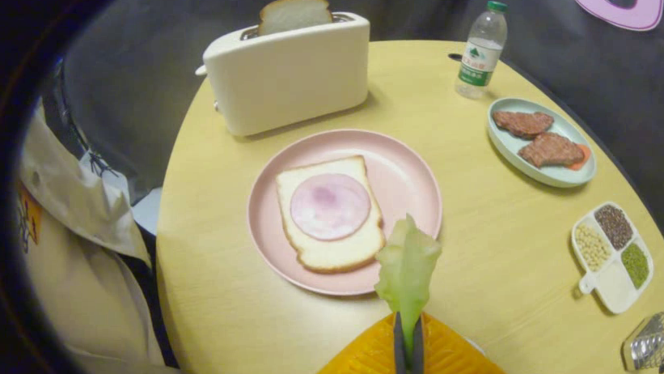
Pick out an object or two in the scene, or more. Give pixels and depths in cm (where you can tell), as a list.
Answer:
- water bottle (482, 49)
- round wooden table (504, 265): 22.5 cm
- orange tray (365, 363): 8.5 cm
- cream toaster (288, 76): 30.8 cm
- wire basket (661, 338)
- pale green leaf (407, 270)

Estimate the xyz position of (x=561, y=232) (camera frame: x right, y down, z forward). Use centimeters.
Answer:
(27.8, 6.1, 23.1)

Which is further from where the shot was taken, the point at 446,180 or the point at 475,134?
the point at 475,134

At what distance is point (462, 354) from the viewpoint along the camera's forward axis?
0.255ft

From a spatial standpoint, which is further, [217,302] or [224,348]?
[217,302]

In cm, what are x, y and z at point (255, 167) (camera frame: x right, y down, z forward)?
(-10.4, -3.1, 34.9)

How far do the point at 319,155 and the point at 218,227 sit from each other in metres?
0.158

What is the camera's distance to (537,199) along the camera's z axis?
0.875 feet

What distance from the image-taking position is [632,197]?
0.759 feet

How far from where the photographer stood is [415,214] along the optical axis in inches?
10.29

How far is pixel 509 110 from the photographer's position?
14.12 inches

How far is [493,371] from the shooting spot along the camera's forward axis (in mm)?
61

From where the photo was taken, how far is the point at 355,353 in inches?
3.68

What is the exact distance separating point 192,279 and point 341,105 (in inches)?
12.94

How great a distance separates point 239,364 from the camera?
198 millimetres

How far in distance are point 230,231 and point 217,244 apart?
2.5cm

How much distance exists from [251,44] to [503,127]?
1.229ft

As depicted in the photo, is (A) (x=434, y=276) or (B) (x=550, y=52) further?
(B) (x=550, y=52)
